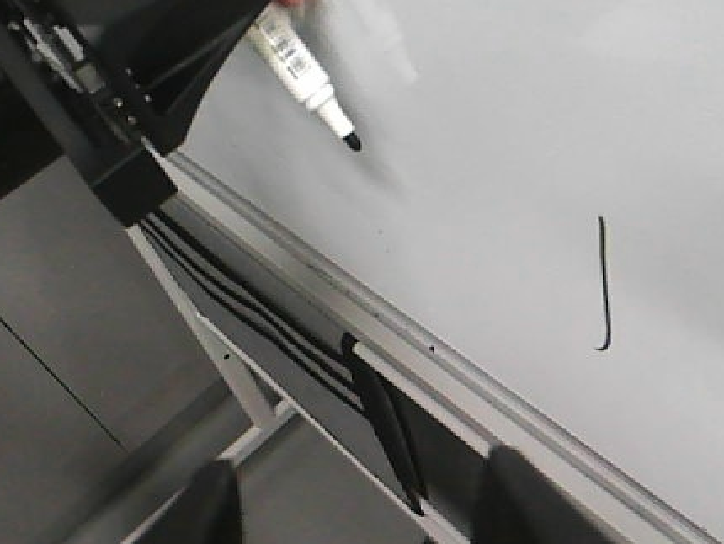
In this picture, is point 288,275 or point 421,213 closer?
point 421,213

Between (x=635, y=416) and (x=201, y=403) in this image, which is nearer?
(x=635, y=416)

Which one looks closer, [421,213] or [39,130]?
[39,130]

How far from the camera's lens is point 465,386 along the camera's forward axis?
18.02 inches

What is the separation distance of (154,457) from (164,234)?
733 millimetres

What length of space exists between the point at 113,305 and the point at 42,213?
0.202 meters

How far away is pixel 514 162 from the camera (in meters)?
0.264

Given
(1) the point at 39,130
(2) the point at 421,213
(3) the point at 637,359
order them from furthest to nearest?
(2) the point at 421,213 > (3) the point at 637,359 > (1) the point at 39,130

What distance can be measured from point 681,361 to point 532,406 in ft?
0.430

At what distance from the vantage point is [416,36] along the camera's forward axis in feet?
0.855

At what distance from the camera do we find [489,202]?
0.293m

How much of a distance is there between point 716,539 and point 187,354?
110.4 cm

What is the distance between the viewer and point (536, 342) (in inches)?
13.21

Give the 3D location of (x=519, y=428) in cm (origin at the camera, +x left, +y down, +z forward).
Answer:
(-8.3, 8.2, 43.2)

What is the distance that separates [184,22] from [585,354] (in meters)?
0.184

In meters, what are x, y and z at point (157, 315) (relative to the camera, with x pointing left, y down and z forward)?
(0.312, 0.067, 1.256)

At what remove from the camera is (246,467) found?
1432mm

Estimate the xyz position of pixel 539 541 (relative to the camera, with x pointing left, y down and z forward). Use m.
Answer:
(-0.018, 0.028, 0.086)

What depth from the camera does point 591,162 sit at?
23.4cm

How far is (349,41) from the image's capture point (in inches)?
11.61

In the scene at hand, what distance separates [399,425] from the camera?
68.0 centimetres

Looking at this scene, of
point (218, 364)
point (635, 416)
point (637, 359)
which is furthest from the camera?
point (218, 364)

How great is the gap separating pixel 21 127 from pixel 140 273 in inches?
38.12
